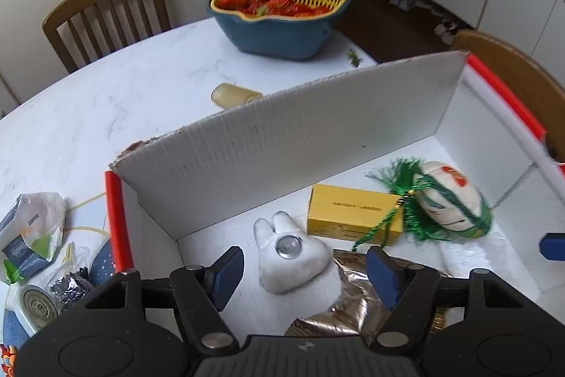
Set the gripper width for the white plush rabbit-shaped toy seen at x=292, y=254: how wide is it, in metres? 0.054 m
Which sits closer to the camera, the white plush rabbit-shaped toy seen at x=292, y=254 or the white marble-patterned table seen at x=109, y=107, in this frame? The white plush rabbit-shaped toy
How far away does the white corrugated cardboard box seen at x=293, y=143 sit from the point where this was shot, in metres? 0.212 m
